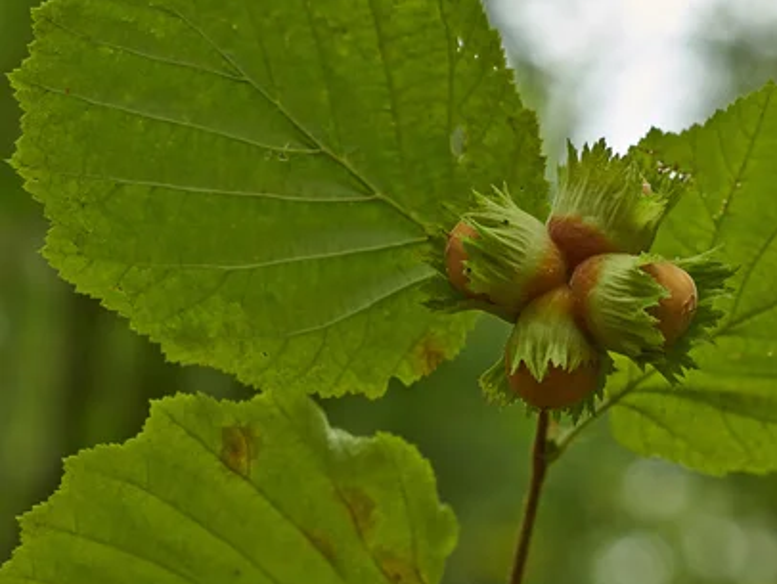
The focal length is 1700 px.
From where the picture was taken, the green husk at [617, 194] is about 24.2 centimetres away.
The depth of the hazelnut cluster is 23.8 centimetres.
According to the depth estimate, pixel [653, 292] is 23.1 centimetres from the camera.
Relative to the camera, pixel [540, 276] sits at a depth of 24.0 centimetres.
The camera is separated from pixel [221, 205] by 27.2 centimetres.
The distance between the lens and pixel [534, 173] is 27.6 centimetres.
